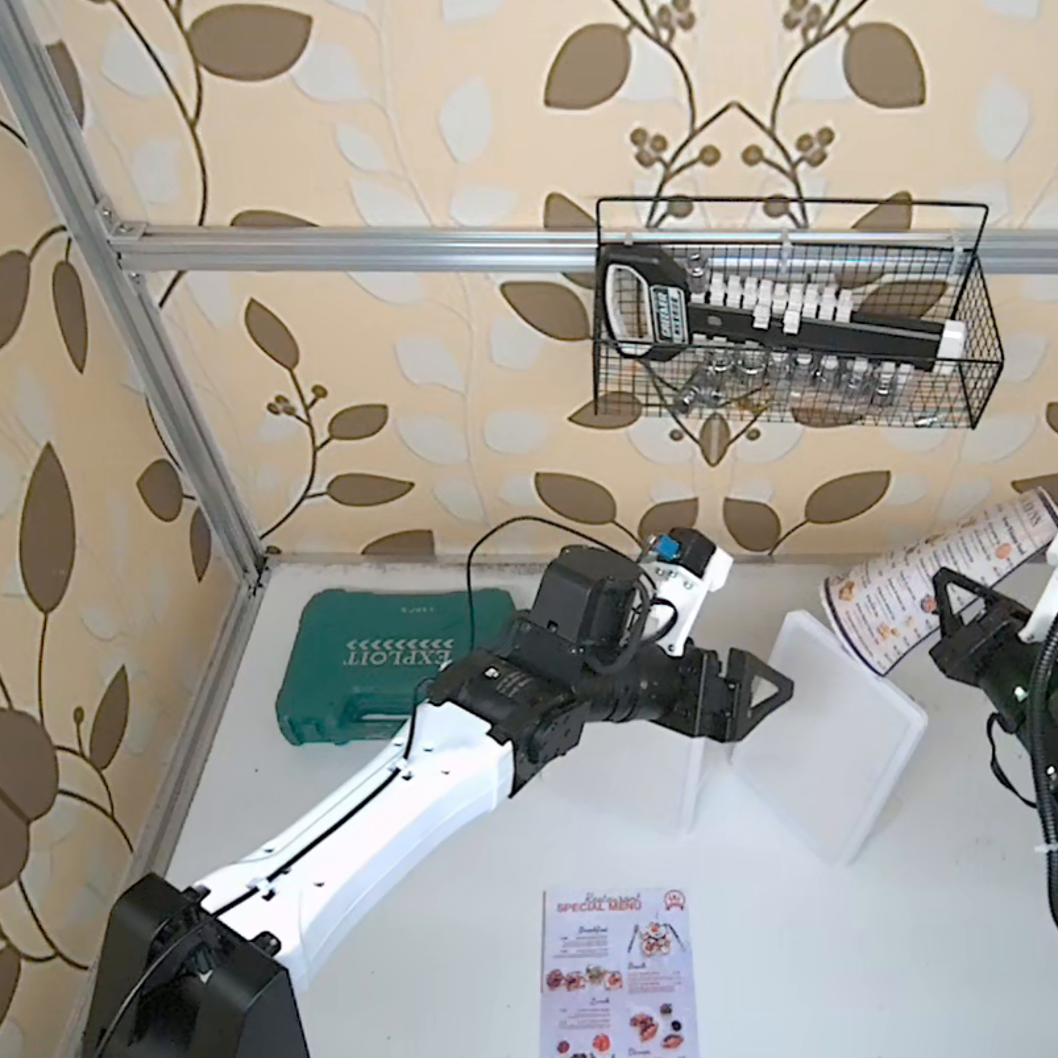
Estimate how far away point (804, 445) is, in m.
1.124
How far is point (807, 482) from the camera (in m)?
1.169
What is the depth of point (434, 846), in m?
0.541
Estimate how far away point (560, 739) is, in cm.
60.3
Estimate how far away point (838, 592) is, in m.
0.880
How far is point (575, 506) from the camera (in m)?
1.200
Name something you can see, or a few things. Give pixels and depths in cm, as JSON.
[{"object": "pink special menu sheet", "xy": [617, 999], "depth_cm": 88.3}]
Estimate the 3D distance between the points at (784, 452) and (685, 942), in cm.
57.2
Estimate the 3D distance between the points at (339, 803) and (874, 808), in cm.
53.0
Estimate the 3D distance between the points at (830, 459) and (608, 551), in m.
0.571
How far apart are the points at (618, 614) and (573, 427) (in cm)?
53.2
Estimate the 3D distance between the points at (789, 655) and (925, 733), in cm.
15.5
